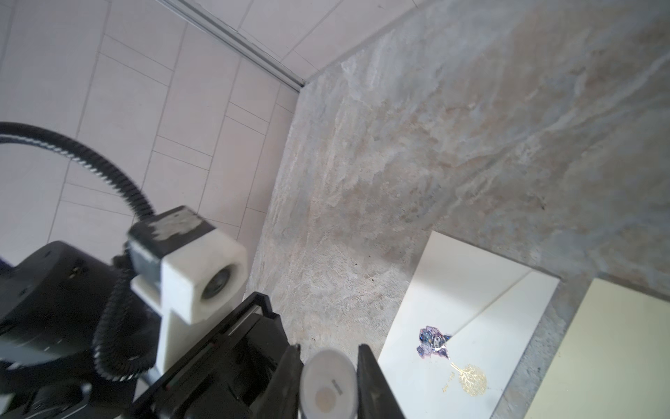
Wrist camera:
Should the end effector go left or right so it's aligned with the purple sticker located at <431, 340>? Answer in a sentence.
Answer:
To reach the purple sticker located at <431, 340>, the hand has to go right.
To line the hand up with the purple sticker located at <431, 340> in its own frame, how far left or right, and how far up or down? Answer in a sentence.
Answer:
The sideways and vertical offset from the gripper's axis to the purple sticker located at <431, 340> is 116 mm right and 123 mm down.
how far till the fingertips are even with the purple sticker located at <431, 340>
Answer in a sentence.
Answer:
In the gripper's forward direction, the gap from the tips to the purple sticker located at <431, 340> measures 105 mm.
